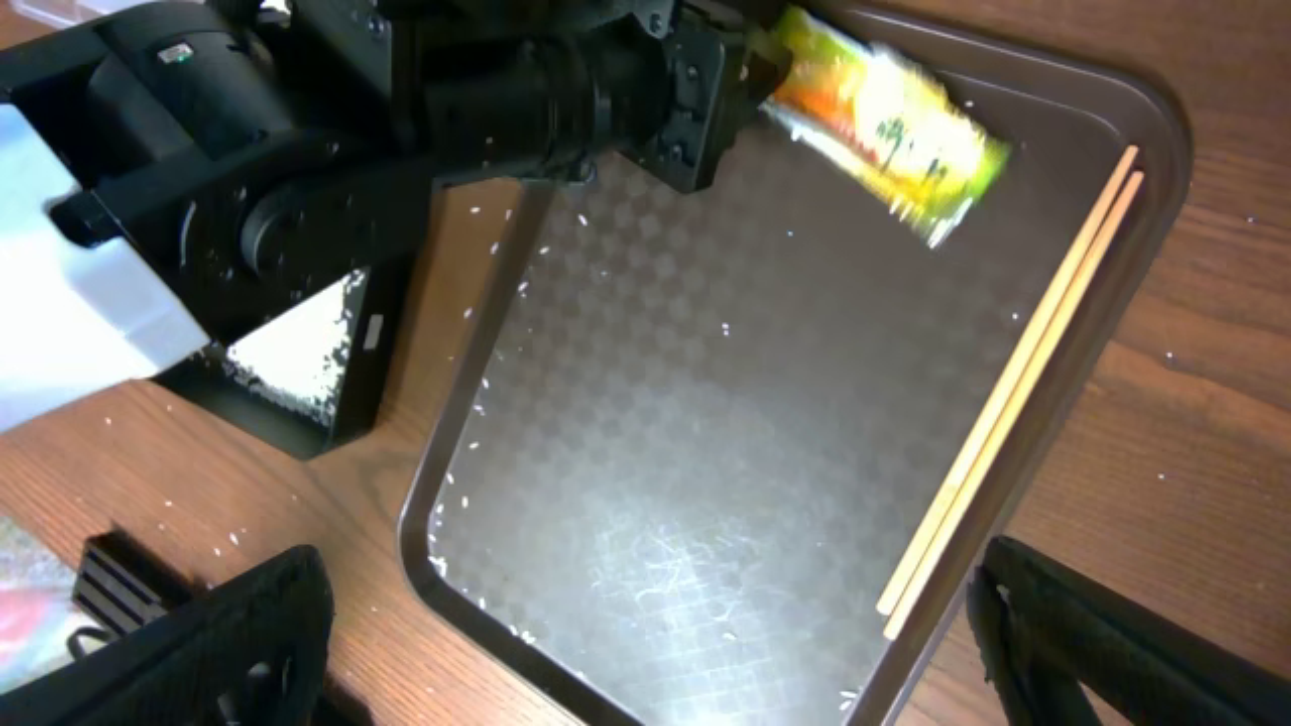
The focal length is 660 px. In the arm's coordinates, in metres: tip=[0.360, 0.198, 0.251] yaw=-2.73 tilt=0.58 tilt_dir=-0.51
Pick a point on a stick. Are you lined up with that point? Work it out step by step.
Stick: at (1060, 283)
Going straight down, the gripper lands at: (827, 438)
Gap right in the picture ≈ 0.104 m
Gap up in the picture ≈ 0.075 m
Picture right, in the arm's axes = (cos(yaw), sin(yaw)) = (cos(-2.73), sin(-2.73)) = (-0.916, -0.400)
Picture up, in the arm's axes = (-sin(yaw), cos(yaw)) = (0.400, -0.916)
Move = gap right * picture right + gap up * picture up = 0.104 * (-0.916, -0.400) + 0.075 * (0.400, -0.916) = (-0.065, -0.110) m
Target = tip + move = (0.360, 0.198) + (-0.065, -0.110) = (0.295, 0.088) m
Distance to move = sqrt((-0.065)^2 + (-0.110)^2) = 0.128 m
Lined up (within 0.02 m)? 0.128 >= 0.02, so no
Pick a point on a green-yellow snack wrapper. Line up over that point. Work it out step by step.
Green-yellow snack wrapper: at (858, 103)
Going straight down, the gripper lands at: (827, 438)
Gap right in the picture ≈ 0.017 m
Gap up in the picture ≈ 0.165 m
Picture right, in the arm's axes = (cos(yaw), sin(yaw)) = (cos(-2.73), sin(-2.73)) = (-0.916, -0.400)
Picture up, in the arm's axes = (-sin(yaw), cos(yaw)) = (0.400, -0.916)
Move = gap right * picture right + gap up * picture up = 0.017 * (-0.916, -0.400) + 0.165 * (0.400, -0.916) = (0.050, -0.158) m
Target = tip + move = (0.360, 0.198) + (0.050, -0.158) = (0.410, 0.040) m
Distance to move = sqrt(0.050^2 + (-0.158)^2) = 0.166 m
Lined up before the move (within 0.02 m)? 0.166 >= 0.02, so no
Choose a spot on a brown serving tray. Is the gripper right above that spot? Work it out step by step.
Brown serving tray: at (729, 374)
Going straight down, the gripper lands at: (827, 438)
Gap right in the picture ≈ -0.051 m
Gap up in the picture ≈ 0.032 m
Picture right, in the arm's axes = (cos(yaw), sin(yaw)) = (cos(-2.73), sin(-2.73)) = (-0.916, -0.400)
Picture up, in the arm's axes = (-sin(yaw), cos(yaw)) = (0.400, -0.916)
Move = gap right * picture right + gap up * picture up = -0.051 * (-0.916, -0.400) + 0.032 * (0.400, -0.916) = (0.060, -0.009) m
Target = tip + move = (0.360, 0.198) + (0.060, -0.009) = (0.420, 0.189) m
Distance to move = sqrt(0.060^2 + (-0.009)^2) = 0.061 m
Lined up (within 0.02 m)? 0.061 >= 0.02, so no
